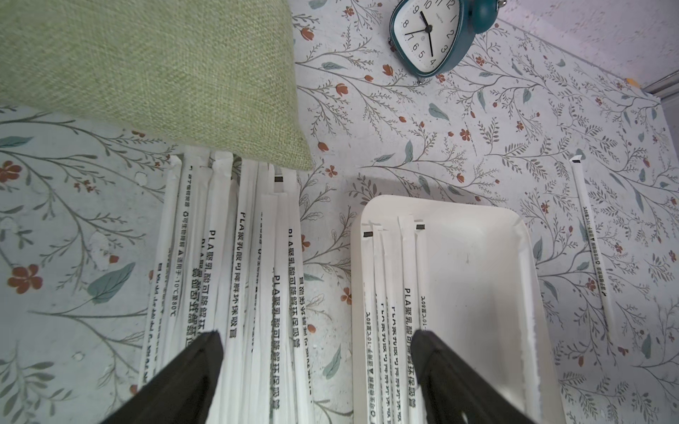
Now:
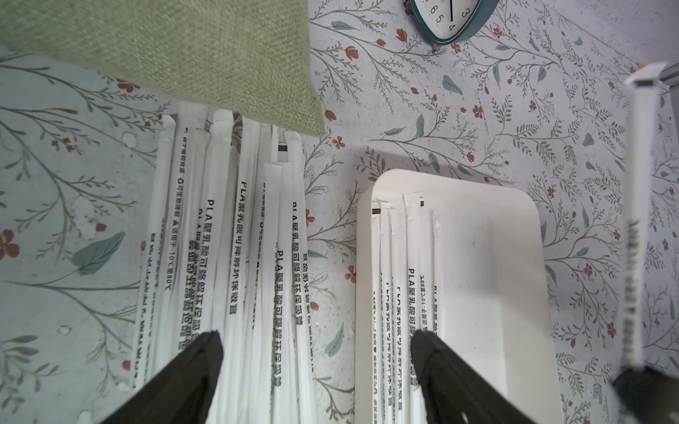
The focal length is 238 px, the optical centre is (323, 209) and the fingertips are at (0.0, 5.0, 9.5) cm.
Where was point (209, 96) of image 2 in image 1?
[209, 142]
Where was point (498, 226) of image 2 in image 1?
[491, 244]
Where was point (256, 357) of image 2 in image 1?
[255, 380]
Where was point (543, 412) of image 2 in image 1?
out of view
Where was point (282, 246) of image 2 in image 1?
[278, 271]
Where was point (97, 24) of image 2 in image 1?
[117, 92]
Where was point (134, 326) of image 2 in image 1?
[141, 351]
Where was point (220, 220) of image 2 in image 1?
[221, 249]
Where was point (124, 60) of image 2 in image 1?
[138, 118]
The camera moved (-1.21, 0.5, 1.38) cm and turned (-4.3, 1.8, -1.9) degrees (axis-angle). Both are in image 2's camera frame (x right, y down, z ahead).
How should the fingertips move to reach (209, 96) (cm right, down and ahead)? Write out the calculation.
In image 1: (209, 142)
Lens distortion: small
With the camera's turn undone = (209, 142) rotated by (4.3, -1.8, 1.9) degrees = (199, 117)
Parallax in y = 117 - 96 = 21 px
Pixels from centre = 117 - 209 = -92 px
Depth = (focal length · move down - pixels from centre · move ahead) / parallax = (238 · 0.5 - (-92) · 1.38) / 21 = (119 - (-126.96)) / 21 = 245.96 / 21 = 11.7 cm
Right of the camera ≈ -5.6 cm
Down from the camera ≈ -5.2 cm
From the fingertips = (right, down, depth) - fingertips = (-5.6, -5.2, 11.7) - (0.0, 5.0, 9.5) = (-5.6, -10.2, 2.2) cm
Would the fingertips close on that exact spot? no
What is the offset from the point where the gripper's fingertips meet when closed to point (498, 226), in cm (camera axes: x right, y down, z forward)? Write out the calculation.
In image 1: (491, 244)
Lens distortion: small
With the camera's turn undone = (491, 244) rotated by (4.3, -1.8, 1.9) degrees = (478, 231)
Parallax in x = 478 - 498 = -20 px
Pixels from centre = 478 - 323 = 155 px
Depth = (focal length · move right - pixels from centre · move ahead) / parallax = (238 · (-1.21) - 155 · 1.38) / (-20) = (-287.98 - 213.9) / (-20) = -501.88 / (-20) = 25.1 cm
Right of the camera ≈ 18.6 cm
Down from the camera ≈ 1.6 cm
From the fingertips = (right, down, depth) - fingertips = (18.6, 1.6, 25.1) - (0.0, 5.0, 9.5) = (18.6, -3.4, 15.6) cm
Would the fingertips close on that exact spot? no
